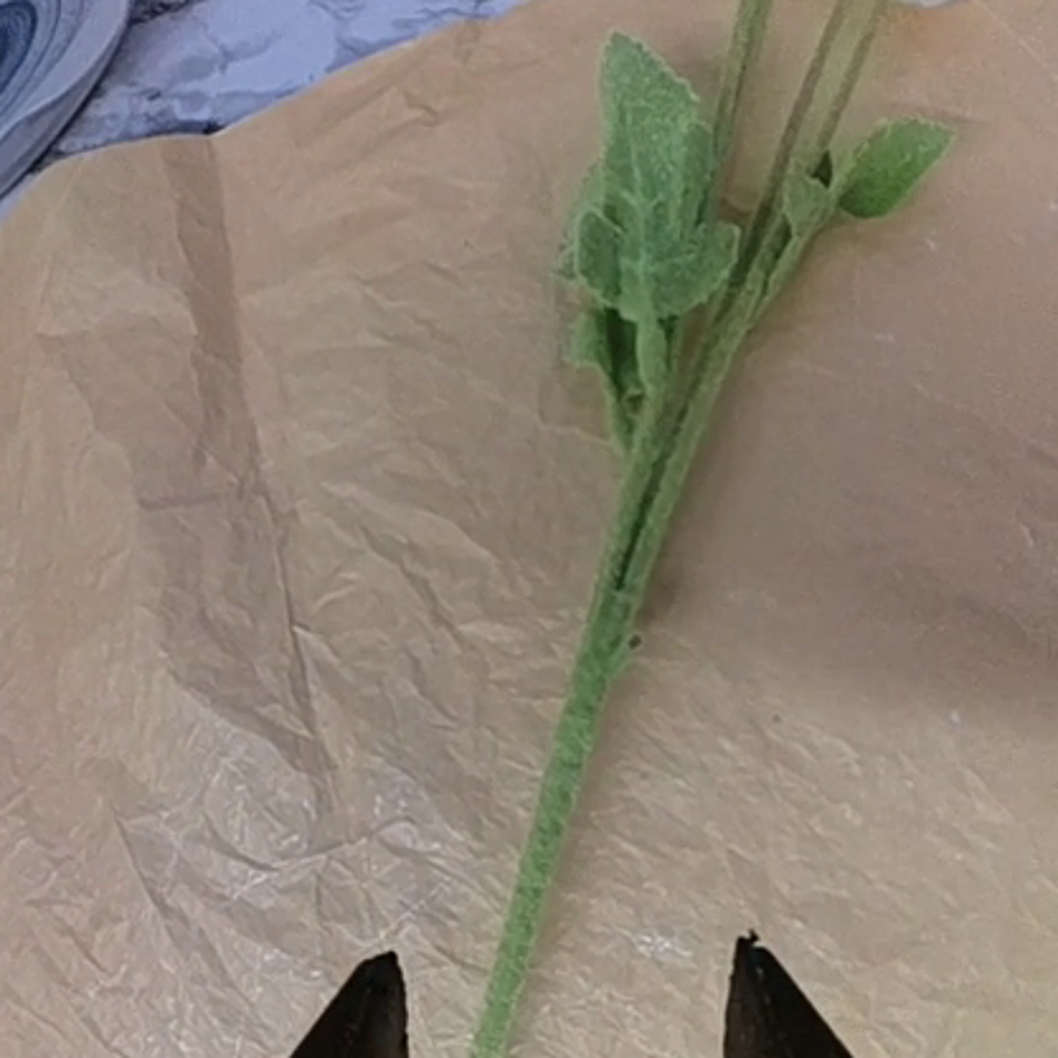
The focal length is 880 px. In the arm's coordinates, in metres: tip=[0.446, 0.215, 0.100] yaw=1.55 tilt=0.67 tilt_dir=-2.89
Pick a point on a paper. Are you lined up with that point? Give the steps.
Paper: at (189, 539)
Where the gripper would land if lowered vertically: (645, 877)
Gap right in the picture ≈ -0.113 m
Gap up in the picture ≈ 0.078 m
Picture right, in the arm's axes = (cos(yaw), sin(yaw)) = (cos(1.55), sin(1.55)) = (0.021, 1.000)
Picture up, in the arm's axes = (-sin(yaw), cos(yaw)) = (-1.000, 0.021)
Move = gap right · picture right + gap up · picture up = -0.113 · (0.021, 1.000) + 0.078 · (-1.000, 0.021) = (-0.080, -0.111) m
Target = tip + move = (0.446, 0.215) + (-0.080, -0.111) = (0.366, 0.104) m
Distance to move = √((-0.080)² + (-0.111)²) = 0.137 m
Lined up (within 0.02 m)? 0.137 ≥ 0.02, so no
